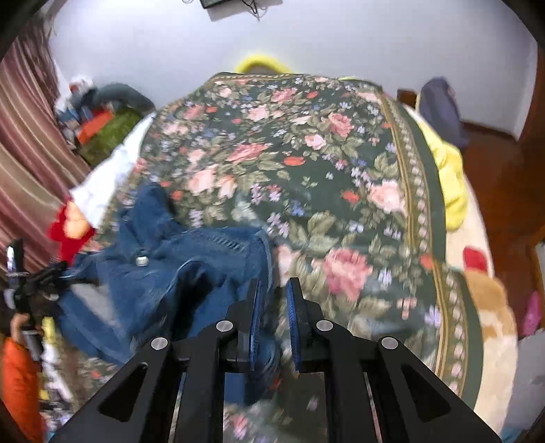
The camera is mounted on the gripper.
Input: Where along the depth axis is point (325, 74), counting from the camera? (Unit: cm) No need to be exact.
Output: About 107 cm.
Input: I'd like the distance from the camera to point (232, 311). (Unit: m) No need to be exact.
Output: About 0.09 m.
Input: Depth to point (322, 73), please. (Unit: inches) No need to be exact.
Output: About 42 in.
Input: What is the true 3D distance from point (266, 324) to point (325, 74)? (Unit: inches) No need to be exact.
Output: About 54 in.
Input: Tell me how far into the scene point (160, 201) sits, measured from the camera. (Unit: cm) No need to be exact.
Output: About 29 cm.
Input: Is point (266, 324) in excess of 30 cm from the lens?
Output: No.
